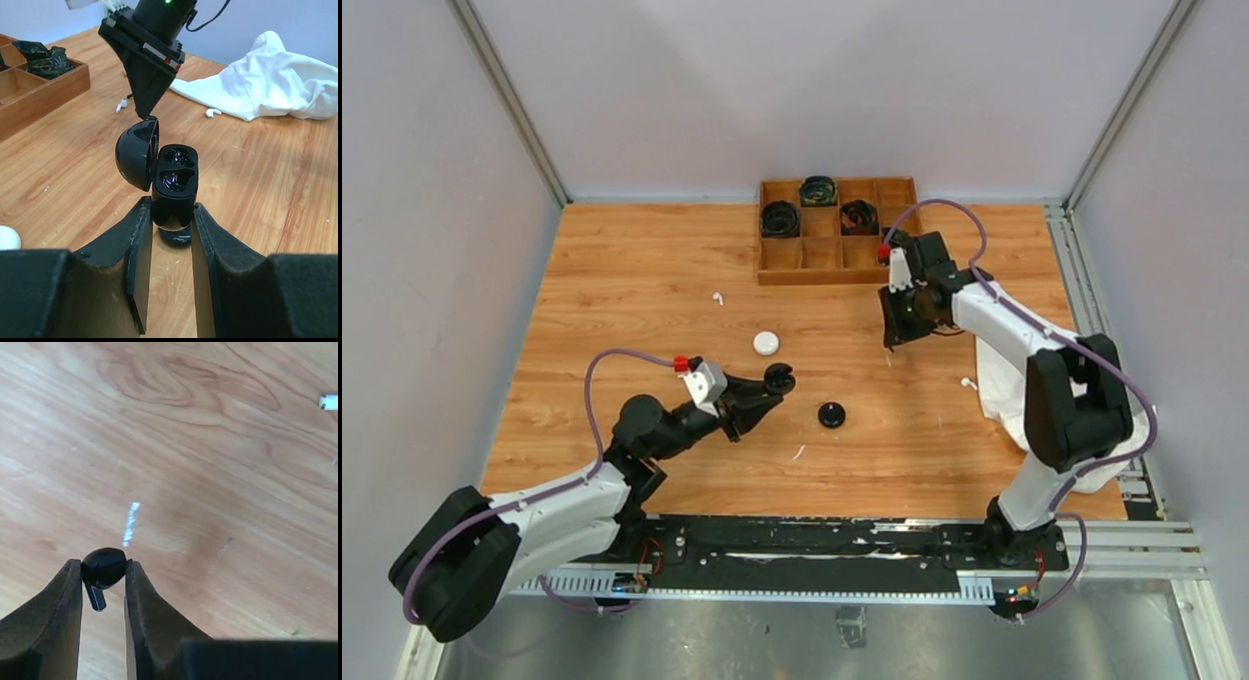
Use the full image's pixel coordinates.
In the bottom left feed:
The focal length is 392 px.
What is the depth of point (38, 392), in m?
0.186
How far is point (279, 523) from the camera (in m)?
0.189
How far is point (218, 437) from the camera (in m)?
0.179
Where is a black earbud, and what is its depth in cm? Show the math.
Pixel: (103, 565)
Opposite edges: (81, 564), (114, 583)
Apparent size = √((114 - 81)² + (583 - 564)²) = 38 px
True size ≈ 1.4 cm
Distance = focal length · true size / apparent size = 392 · 1.4 / 38 = 14.4 cm
